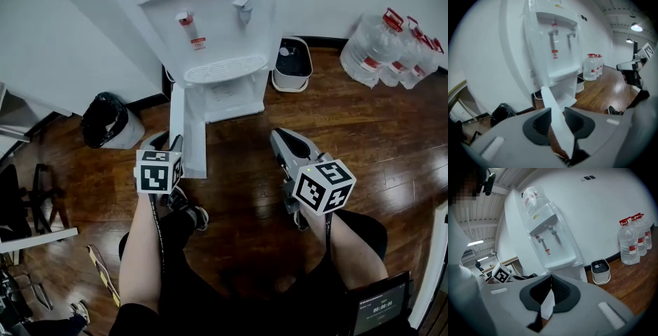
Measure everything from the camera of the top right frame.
For this image, determine the depth of the bottles at column 592, row 67. I need it in cm.
Answer:
I'd estimate 74.7 cm.
For this image, determine the depth of the dispenser at column 556, row 39. I need it in cm.
Answer:
I'd estimate 19.3 cm.
For this image, determine the depth of the surface at column 588, row 87. I need it in cm.
Answer:
I'd estimate 71.8 cm.
